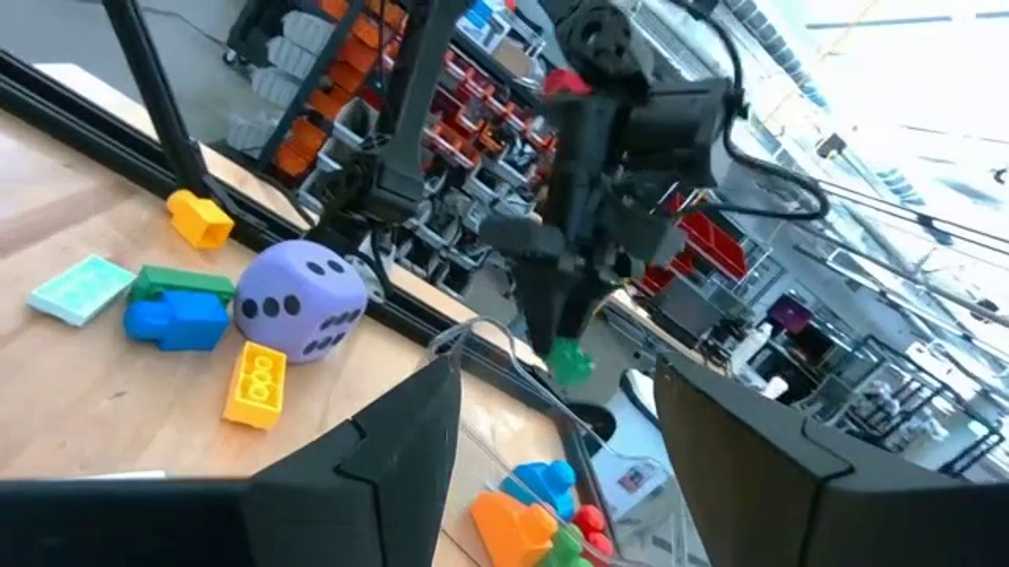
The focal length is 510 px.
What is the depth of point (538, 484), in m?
0.46
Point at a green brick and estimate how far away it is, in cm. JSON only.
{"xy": [160, 277], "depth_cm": 36.7}
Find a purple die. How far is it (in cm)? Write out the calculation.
Location: (300, 293)
Opposite edges: (249, 264), (344, 335)
Apparent size = √((344 - 249)² + (335 - 264)²) = 119 px
Actual size ≈ 9.8 cm
Distance = focal length · actual size / apparent size = 510 · 9.8 / 119 = 42.0 cm
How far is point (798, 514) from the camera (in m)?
0.06
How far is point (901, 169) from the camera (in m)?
4.49
